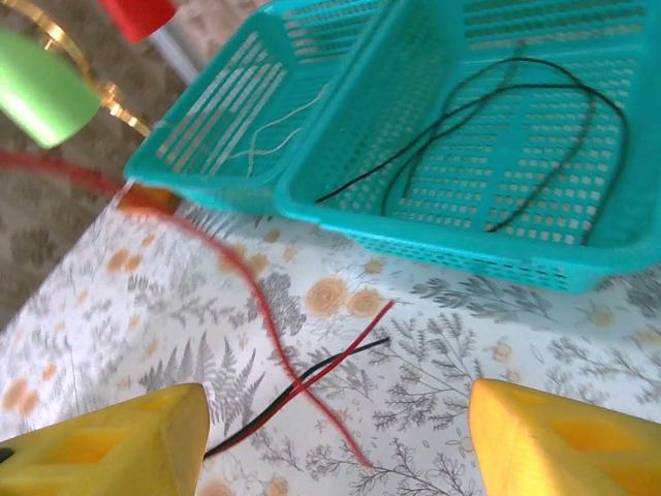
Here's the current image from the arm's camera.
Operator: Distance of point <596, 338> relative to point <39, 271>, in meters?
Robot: About 0.810 meters.
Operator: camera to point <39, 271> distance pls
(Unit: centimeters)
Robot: Roughly 69.5 centimeters.
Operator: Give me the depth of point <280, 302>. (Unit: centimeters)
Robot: Close to 40.1 centimeters.
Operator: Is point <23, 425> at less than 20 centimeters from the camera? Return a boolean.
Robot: false
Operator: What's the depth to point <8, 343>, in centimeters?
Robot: 57.2 centimeters from the camera.
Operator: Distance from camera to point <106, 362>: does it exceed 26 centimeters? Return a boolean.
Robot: true
